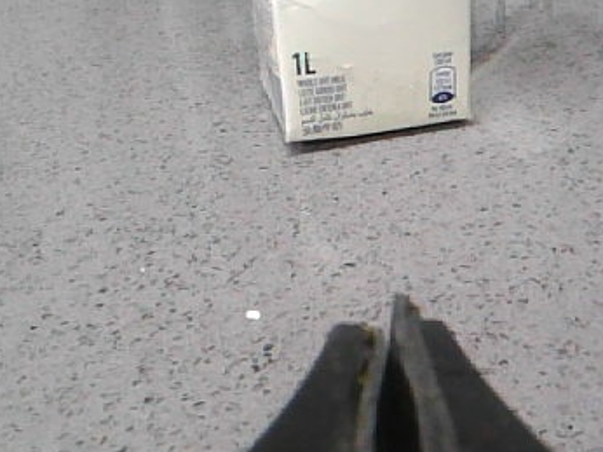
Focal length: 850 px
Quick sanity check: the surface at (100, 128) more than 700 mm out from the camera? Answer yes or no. No
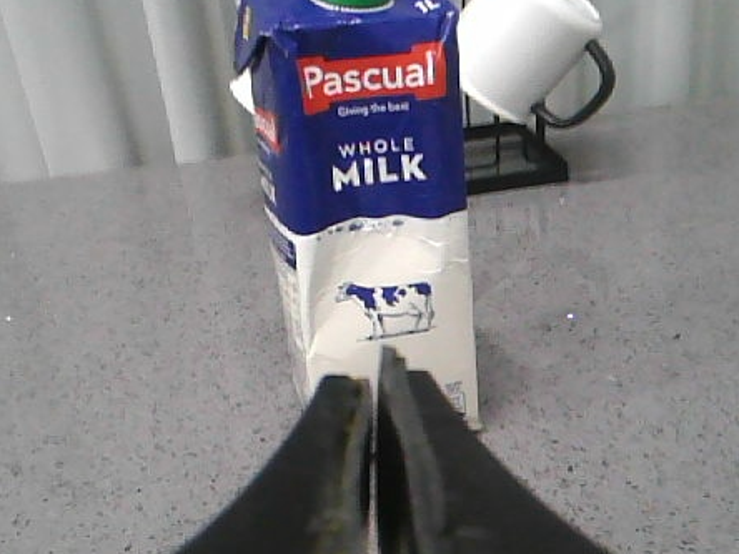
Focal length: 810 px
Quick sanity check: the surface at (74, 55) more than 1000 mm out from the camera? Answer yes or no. No
